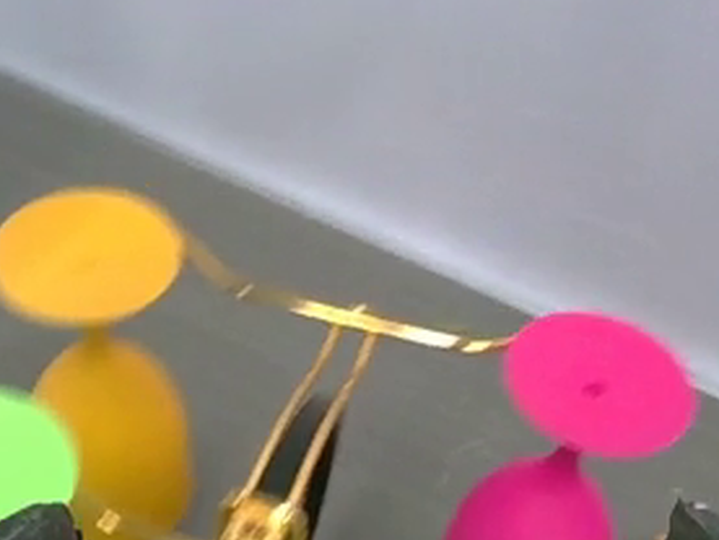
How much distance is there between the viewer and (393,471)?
669 millimetres

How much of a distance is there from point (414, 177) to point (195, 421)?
0.263m

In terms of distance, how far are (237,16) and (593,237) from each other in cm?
31.3

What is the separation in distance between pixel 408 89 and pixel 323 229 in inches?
5.41

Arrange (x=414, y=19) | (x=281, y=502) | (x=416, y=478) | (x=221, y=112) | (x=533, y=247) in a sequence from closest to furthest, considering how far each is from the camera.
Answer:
1. (x=281, y=502)
2. (x=416, y=478)
3. (x=414, y=19)
4. (x=533, y=247)
5. (x=221, y=112)

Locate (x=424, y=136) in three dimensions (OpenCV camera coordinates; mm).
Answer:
(49, -98, 780)

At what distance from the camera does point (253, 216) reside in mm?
835

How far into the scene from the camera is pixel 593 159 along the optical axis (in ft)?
2.375

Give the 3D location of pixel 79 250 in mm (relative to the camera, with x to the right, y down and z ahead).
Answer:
(-112, -7, 416)

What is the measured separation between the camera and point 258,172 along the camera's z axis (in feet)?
2.851

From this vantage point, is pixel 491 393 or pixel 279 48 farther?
pixel 279 48

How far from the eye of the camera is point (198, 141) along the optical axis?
0.884 m

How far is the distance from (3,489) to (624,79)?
49.9cm

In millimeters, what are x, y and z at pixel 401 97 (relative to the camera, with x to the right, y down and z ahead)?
(31, -124, 770)

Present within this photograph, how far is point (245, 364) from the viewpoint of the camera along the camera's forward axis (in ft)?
2.364

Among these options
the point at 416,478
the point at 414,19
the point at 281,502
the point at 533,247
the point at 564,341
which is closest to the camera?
the point at 281,502

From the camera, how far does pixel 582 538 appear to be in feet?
1.432

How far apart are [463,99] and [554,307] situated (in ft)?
0.586

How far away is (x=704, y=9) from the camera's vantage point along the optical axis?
63.1 cm

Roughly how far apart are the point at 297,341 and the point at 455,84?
0.703ft

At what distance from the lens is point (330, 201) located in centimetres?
85.2

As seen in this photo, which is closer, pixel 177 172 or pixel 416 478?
pixel 416 478

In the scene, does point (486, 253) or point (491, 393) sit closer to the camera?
point (491, 393)
